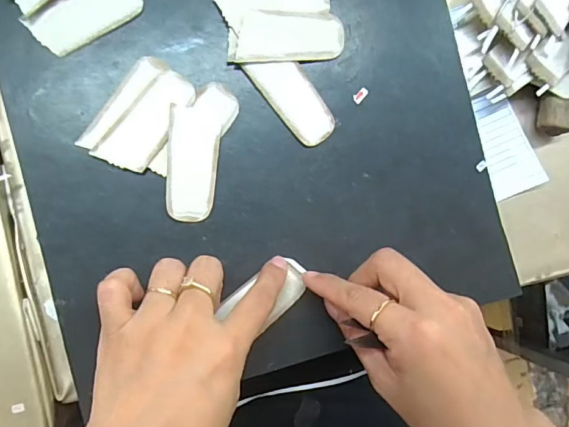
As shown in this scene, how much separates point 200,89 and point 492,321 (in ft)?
2.971

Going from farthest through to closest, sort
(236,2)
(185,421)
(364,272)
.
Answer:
(236,2), (364,272), (185,421)

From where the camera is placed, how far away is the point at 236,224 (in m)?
0.289

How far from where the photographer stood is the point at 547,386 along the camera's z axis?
3.666 ft

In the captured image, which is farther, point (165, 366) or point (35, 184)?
point (35, 184)

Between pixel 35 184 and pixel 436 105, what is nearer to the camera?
pixel 35 184

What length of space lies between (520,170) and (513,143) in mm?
21

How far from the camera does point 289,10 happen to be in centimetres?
28.9

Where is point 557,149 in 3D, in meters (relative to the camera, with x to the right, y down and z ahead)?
(0.209, -0.049, 0.347)

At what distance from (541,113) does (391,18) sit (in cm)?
13.4

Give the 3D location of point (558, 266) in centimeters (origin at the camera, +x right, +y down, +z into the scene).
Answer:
(20.9, 4.0, 34.5)

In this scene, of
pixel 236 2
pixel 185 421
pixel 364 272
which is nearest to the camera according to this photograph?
pixel 185 421

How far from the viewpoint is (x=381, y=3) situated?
1.006 ft

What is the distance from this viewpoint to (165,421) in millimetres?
203

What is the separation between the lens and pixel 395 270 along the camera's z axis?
0.245 metres

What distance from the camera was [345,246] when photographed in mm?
298

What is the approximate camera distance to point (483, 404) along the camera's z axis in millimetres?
224

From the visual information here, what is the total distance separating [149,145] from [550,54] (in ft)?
0.928

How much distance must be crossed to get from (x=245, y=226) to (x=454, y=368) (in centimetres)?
14.6

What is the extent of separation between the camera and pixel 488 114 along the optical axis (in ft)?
1.104

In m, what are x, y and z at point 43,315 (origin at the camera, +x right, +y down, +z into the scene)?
(-0.162, 0.068, 0.289)

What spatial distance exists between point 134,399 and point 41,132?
173mm

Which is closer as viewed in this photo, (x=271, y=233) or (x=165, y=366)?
(x=165, y=366)
